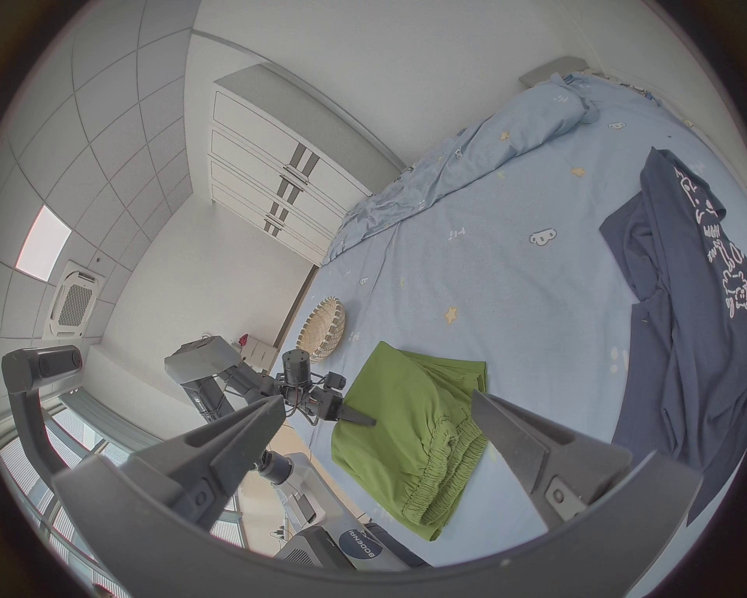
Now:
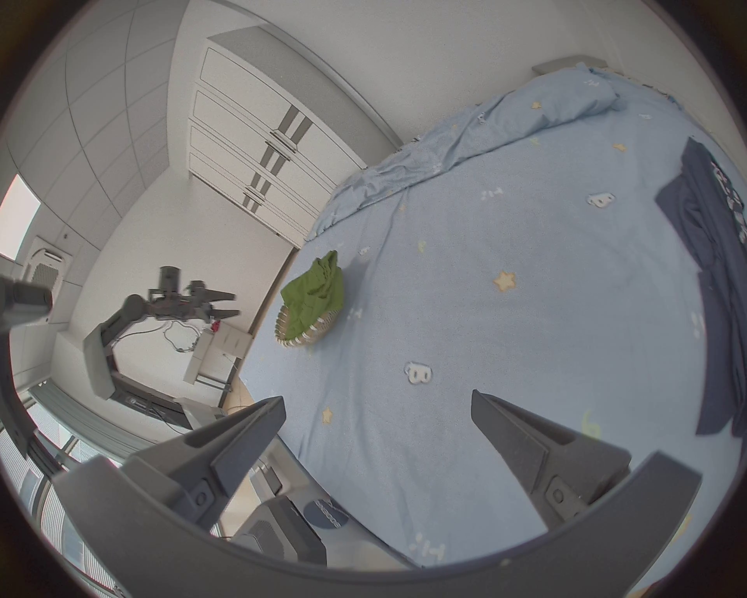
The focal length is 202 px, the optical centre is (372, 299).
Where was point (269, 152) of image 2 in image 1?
[284, 184]
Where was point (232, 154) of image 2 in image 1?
[251, 186]
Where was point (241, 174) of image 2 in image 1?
[260, 203]
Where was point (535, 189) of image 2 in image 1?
[490, 228]
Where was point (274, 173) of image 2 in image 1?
[291, 202]
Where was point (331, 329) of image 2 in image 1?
[336, 349]
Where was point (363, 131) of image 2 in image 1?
[366, 160]
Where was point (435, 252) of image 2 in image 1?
[410, 287]
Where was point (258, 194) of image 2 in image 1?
[277, 220]
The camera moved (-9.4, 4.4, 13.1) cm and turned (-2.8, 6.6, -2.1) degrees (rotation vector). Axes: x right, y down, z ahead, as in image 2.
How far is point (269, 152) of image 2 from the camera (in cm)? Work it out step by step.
In image 1: (284, 184)
Lens distortion: too large to triangulate
Depth by eye ≈ 127.7 cm
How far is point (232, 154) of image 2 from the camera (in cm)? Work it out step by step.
In image 1: (251, 186)
Lens distortion: too large to triangulate
Depth by eye ≈ 133.1 cm
